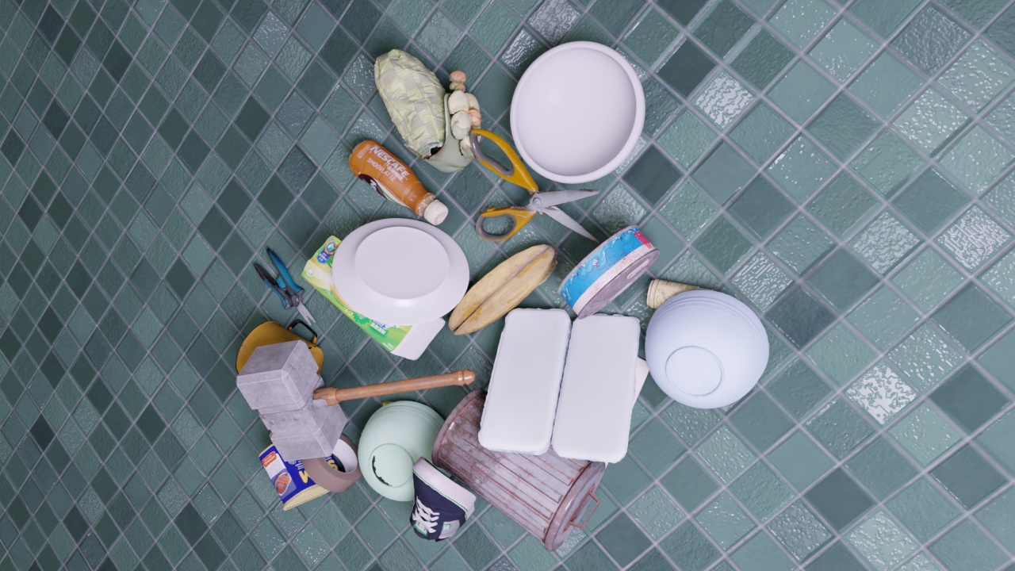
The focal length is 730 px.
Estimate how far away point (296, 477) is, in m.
1.099
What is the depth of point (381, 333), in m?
0.995
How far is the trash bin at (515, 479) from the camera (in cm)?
95.5
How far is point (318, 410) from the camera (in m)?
0.971
